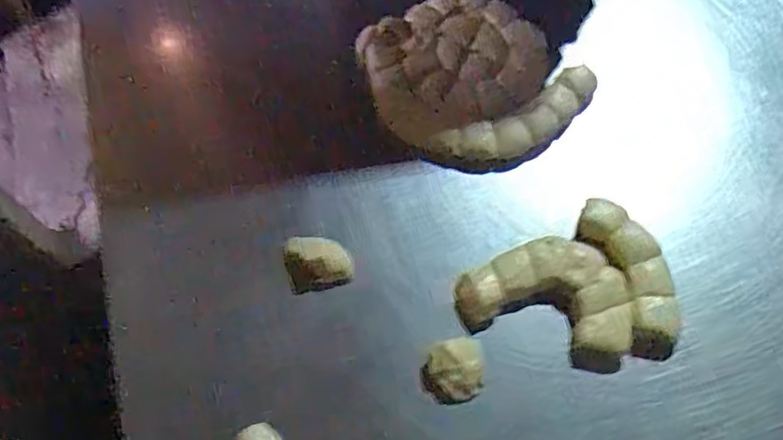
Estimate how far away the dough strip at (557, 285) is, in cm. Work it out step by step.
Edge pixels: (456, 282), (633, 339)
Real span ≈ 16.9 cm
Span in pixels = √((633 - 456)² + (339 - 282)²) = 186 px
Focal length ≈ 640 px
Distance from the camera = focal length × real span / span in pixels = 640 × 16.9 / 186 = 58.2 cm
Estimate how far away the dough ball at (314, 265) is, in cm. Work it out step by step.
Edge pixels: (284, 263), (353, 263)
Real span ≈ 6.5 cm
Span in pixels = 353 - 284 = 69 px
Distance from the camera = focal length × real span / span in pixels = 640 × 6.5 / 69 = 60.3 cm
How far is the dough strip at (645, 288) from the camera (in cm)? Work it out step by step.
Edge pixels: (591, 198), (669, 357)
Real span ≈ 16.2 cm
Span in pixels = √((669 - 591)² + (357 - 198)²) = 177 px
Distance from the camera = focal length × real span / span in pixels = 640 × 16.2 / 177 = 58.6 cm
